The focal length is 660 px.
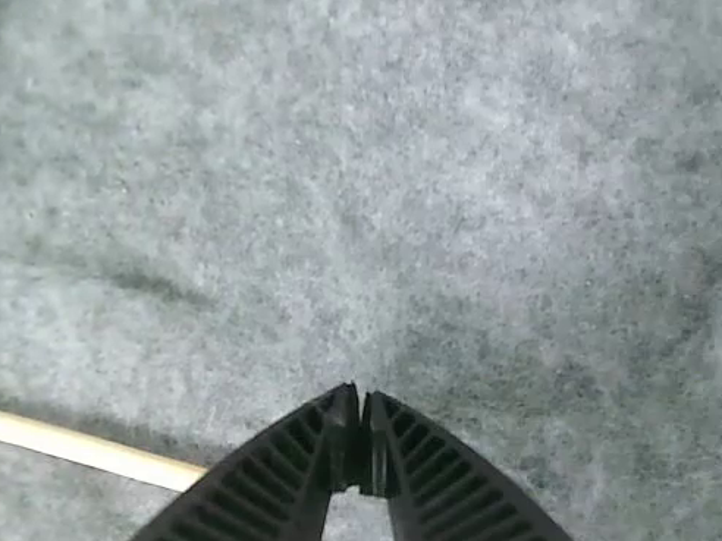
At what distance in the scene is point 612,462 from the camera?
135 mm

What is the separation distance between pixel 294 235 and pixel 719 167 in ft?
0.302

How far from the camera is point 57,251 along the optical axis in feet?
0.480

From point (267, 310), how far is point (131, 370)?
0.031m

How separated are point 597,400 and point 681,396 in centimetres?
1.8

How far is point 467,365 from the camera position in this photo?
0.140 meters

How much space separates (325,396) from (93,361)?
0.055 metres

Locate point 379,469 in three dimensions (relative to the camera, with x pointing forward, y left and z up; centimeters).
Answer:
(11.1, -0.3, -3.4)

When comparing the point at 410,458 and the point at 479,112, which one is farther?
the point at 479,112

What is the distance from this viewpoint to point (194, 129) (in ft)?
0.480

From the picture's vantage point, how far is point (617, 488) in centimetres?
13.5

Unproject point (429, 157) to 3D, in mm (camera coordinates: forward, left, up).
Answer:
(143, -15, 24)

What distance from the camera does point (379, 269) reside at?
0.142m

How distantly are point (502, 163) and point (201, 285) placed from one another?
0.228 ft

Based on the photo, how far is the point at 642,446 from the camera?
135mm

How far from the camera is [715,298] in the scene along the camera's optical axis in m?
0.135

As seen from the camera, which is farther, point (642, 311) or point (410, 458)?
point (642, 311)

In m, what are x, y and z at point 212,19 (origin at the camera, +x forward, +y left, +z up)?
(0.147, 0.031, 0.053)

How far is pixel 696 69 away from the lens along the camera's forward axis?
0.455ft

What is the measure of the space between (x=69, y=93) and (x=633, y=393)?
0.136 m
